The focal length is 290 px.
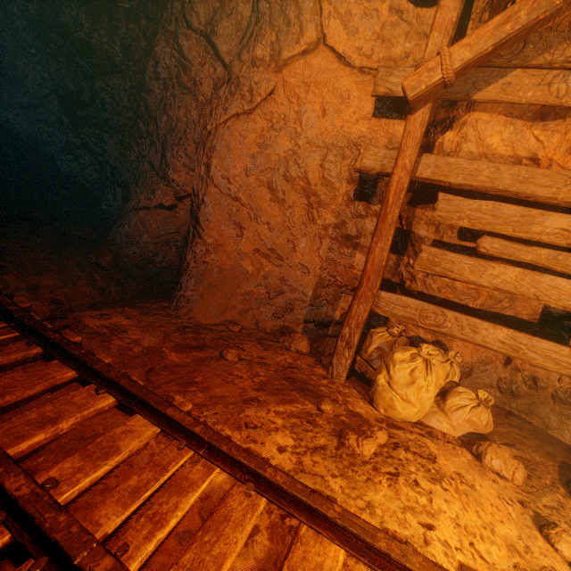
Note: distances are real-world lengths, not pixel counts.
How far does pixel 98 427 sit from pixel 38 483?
0.44 meters

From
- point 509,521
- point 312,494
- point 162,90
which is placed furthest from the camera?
point 162,90

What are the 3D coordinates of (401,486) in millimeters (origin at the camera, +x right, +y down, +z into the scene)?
(730, 1262, 1791)

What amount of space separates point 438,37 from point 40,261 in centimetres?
475

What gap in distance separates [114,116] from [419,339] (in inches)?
236

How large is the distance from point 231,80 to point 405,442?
4.36 metres

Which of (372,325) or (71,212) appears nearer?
(372,325)

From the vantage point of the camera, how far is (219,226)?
3.76 m

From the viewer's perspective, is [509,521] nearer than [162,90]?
Yes

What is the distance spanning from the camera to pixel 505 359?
126 inches

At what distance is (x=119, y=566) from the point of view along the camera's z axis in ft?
3.41

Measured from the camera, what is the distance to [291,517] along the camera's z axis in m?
1.47

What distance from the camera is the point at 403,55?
2861mm

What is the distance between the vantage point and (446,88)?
235 centimetres

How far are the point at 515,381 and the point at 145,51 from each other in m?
6.63

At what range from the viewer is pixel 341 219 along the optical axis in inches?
137

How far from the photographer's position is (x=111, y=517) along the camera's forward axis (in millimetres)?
1258

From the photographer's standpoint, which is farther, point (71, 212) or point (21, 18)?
point (21, 18)

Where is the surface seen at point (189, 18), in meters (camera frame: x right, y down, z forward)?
(-1.25, -3.49, 3.73)

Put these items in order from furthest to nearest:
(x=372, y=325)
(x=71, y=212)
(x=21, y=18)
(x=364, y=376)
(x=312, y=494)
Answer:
(x=21, y=18), (x=71, y=212), (x=372, y=325), (x=364, y=376), (x=312, y=494)

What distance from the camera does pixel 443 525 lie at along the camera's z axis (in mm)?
1658

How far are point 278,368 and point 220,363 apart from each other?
23.6 inches

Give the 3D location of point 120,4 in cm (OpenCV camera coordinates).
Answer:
(-248, -423, 429)
